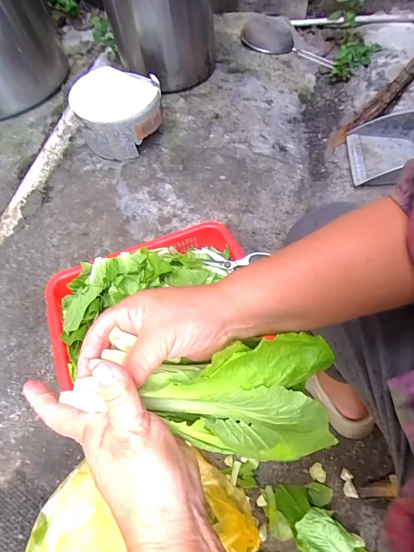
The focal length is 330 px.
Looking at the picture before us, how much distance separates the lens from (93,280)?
2.265 feet

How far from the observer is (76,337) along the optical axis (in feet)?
2.003

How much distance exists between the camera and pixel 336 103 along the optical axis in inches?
54.90

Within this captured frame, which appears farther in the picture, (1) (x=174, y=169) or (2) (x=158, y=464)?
(1) (x=174, y=169)

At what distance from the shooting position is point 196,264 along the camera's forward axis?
0.734 metres

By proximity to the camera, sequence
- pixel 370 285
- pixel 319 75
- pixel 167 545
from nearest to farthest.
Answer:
pixel 167 545, pixel 370 285, pixel 319 75

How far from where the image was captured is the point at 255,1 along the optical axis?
174.5 cm

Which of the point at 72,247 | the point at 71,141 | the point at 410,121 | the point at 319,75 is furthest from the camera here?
the point at 319,75

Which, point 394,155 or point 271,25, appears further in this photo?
point 271,25

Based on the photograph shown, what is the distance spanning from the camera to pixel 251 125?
1.230 meters

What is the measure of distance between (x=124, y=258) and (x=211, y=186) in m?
0.473

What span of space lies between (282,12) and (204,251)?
64.50 inches

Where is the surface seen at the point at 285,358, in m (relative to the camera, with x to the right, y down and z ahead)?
(0.065, 0.069, 0.271)

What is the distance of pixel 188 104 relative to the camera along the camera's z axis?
1.329 meters

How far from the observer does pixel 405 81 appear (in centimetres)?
101.8

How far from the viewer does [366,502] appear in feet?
1.907

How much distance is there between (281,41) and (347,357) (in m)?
1.728

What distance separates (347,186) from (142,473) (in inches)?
42.62

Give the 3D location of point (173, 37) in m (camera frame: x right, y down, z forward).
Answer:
(-0.123, -0.880, 1.204)

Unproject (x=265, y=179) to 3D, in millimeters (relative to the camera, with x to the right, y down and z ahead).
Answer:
(197, -326, 1100)

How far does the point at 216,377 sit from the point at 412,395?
0.182 metres

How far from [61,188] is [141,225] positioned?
0.341 meters

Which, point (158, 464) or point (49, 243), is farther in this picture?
point (49, 243)
